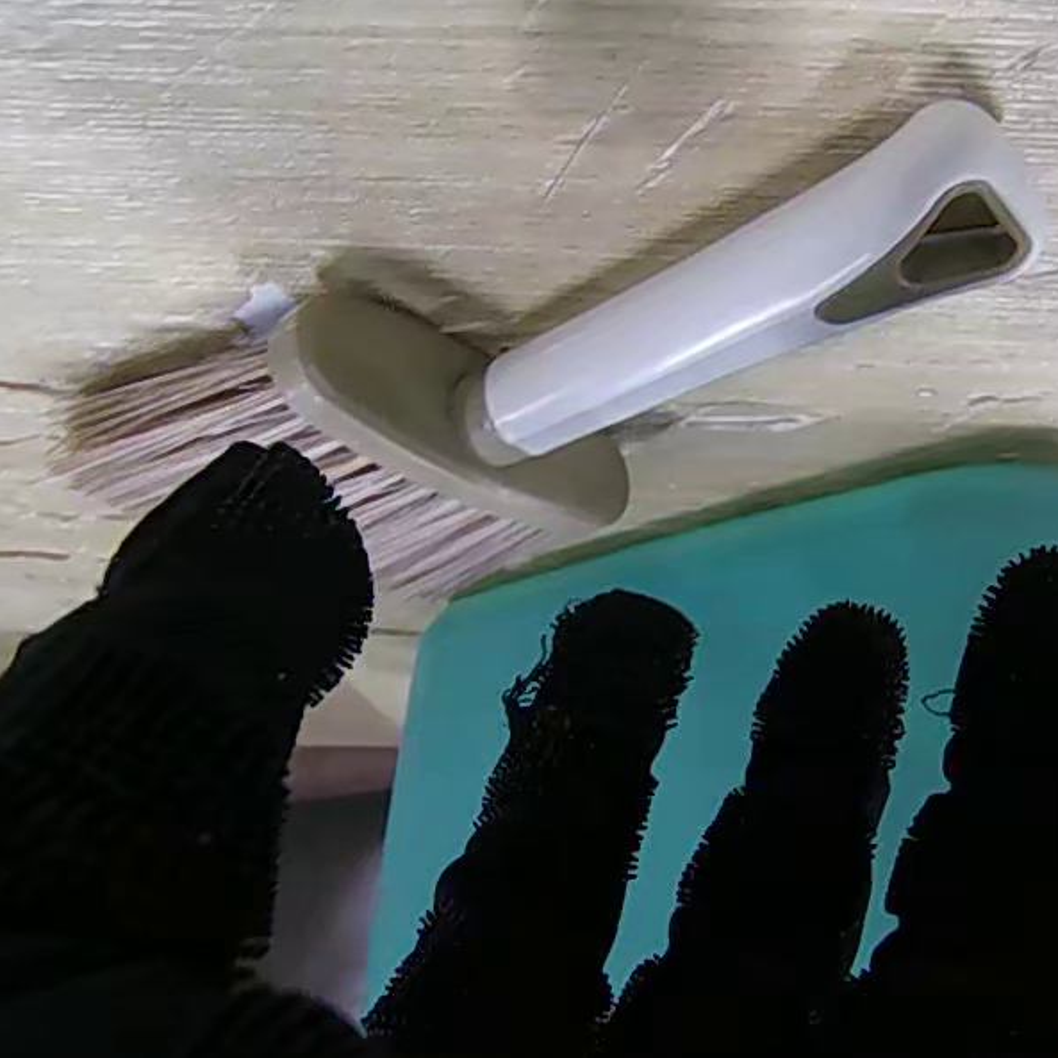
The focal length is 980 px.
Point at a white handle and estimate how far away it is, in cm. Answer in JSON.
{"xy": [748, 302], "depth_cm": 14.3}
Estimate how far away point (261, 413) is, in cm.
20.1
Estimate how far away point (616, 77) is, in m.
0.122
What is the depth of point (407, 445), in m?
0.167
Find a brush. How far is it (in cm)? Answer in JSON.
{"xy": [455, 436], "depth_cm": 17.4}
